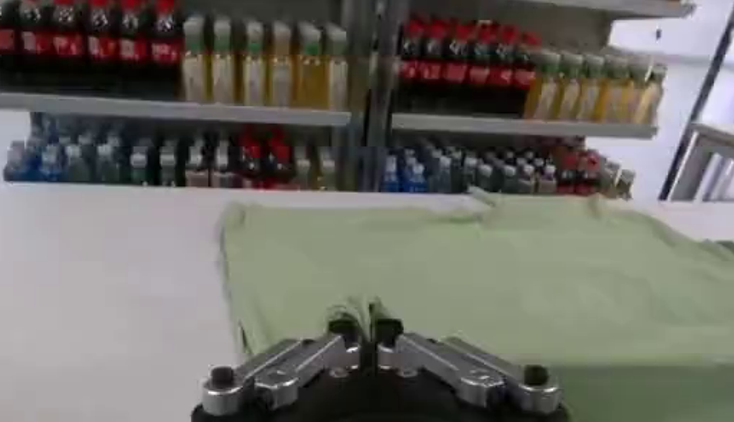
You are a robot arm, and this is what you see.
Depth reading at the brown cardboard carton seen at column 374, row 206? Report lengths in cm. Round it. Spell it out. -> Not found.
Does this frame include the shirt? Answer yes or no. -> Yes.
